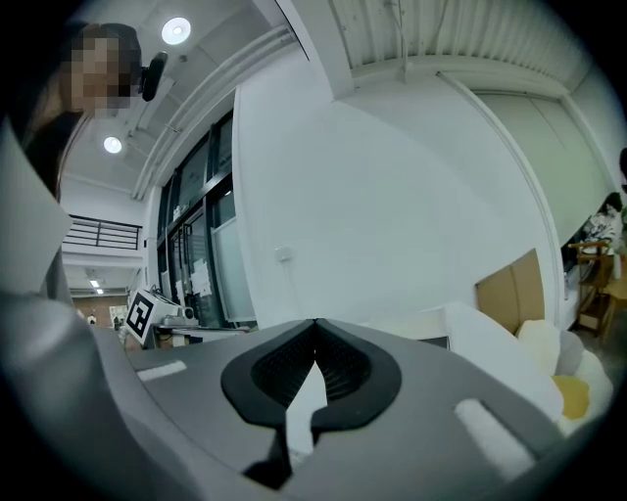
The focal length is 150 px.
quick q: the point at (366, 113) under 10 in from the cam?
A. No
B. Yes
A
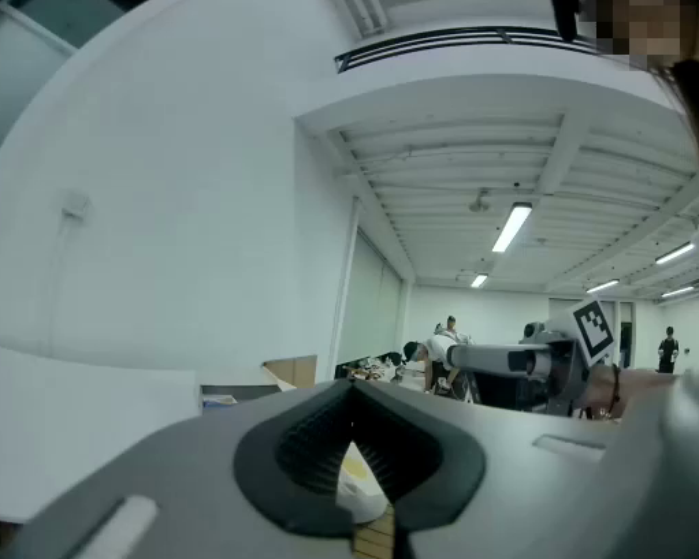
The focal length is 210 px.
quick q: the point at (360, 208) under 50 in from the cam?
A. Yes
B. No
B
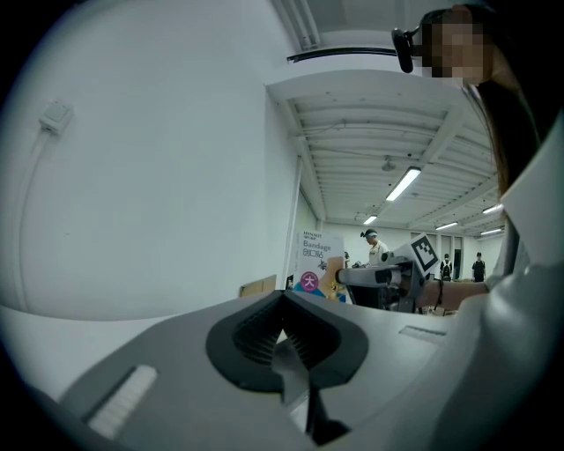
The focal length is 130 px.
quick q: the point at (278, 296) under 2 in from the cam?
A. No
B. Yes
A
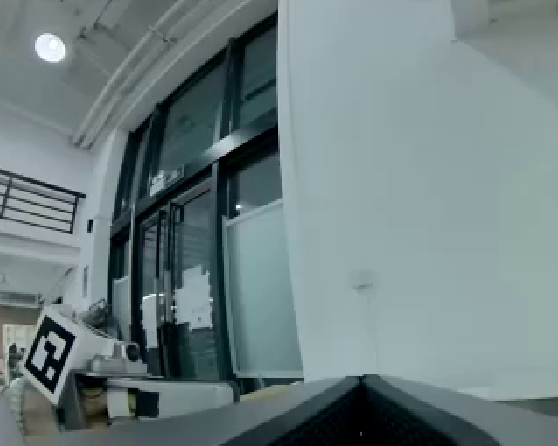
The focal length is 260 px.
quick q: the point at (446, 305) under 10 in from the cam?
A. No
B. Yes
A
